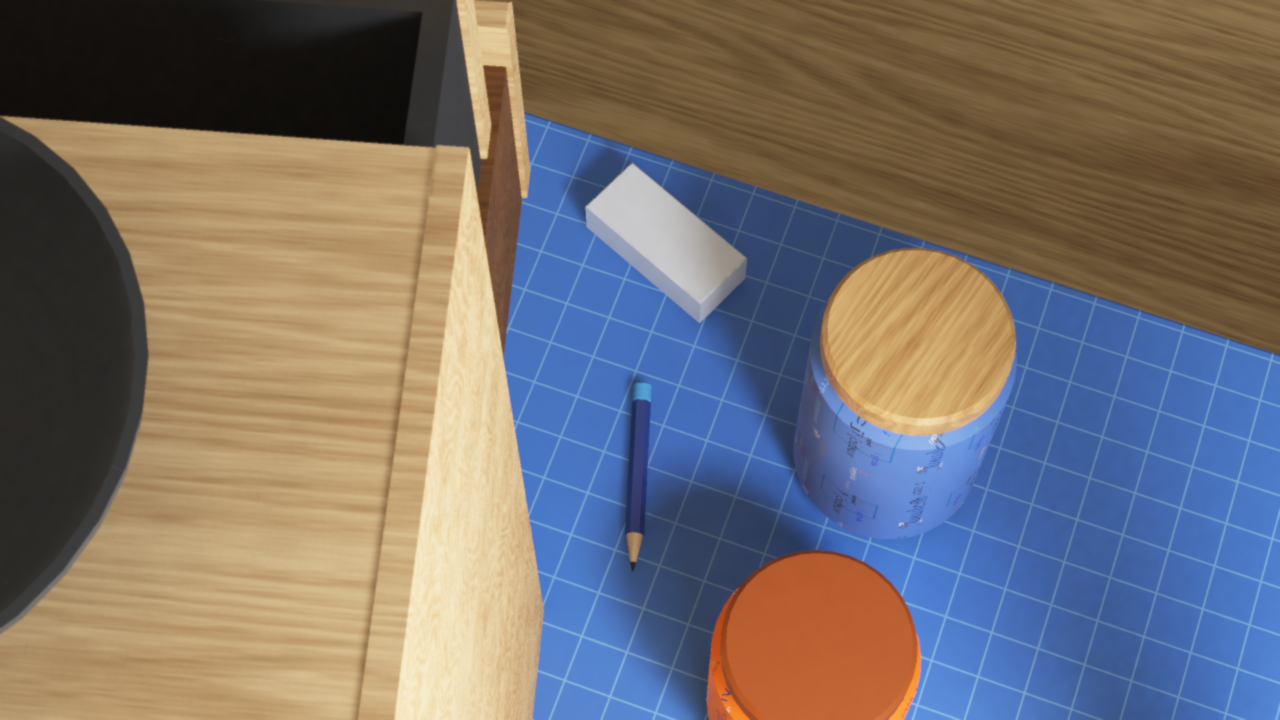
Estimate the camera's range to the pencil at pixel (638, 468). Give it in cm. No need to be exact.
approximately 94 centimetres
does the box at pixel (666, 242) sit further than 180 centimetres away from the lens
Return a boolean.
false
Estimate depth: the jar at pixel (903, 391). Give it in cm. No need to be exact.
approximately 82 centimetres
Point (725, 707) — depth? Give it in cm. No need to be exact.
approximately 83 centimetres
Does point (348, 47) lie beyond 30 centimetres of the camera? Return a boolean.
true
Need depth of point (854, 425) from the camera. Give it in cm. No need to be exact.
approximately 83 centimetres
